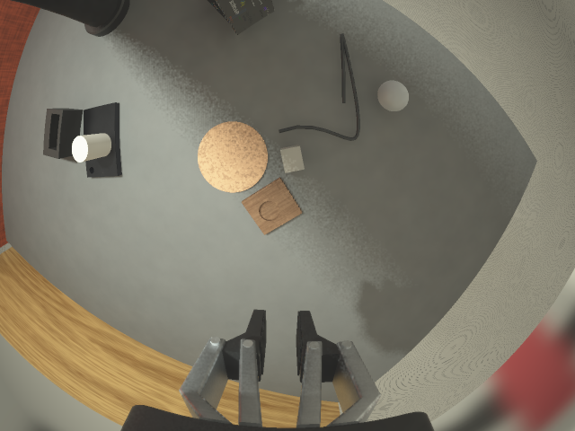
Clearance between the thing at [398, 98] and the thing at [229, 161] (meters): 0.163
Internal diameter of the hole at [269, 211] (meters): 0.029
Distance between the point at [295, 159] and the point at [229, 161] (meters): 0.091
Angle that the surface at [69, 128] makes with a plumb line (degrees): 0
